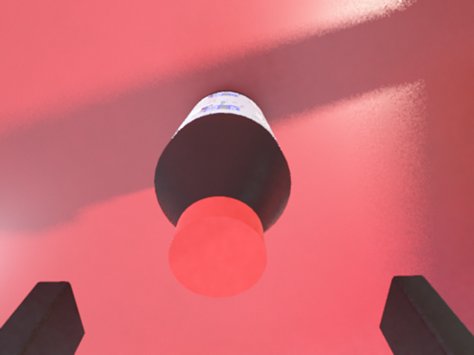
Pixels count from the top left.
Counting only the direction the gripper points, the bottle at (226,168) is ahead of the jaw tips by 1.6 inches.
The in-plane displacement between the gripper axis and the bottle at (226,168) amounts to 0.1 inches to the left and 1.0 inches up.
Right now, the surface at (297,266) is 9.5 inches from the gripper tips.
Looking through the wrist camera, the vertical separation between the gripper's forward line and the surface at (161,339) is 9.7 inches down.
Lining the jaws up with the surface at (167,102) requires a translation of 2.1 inches to the left and 0.9 inches up.
The depth at the surface at (167,102) is 9.7 inches.
Measured left/right from the fingertips, the surface at (161,339) sits 3.3 inches to the left.
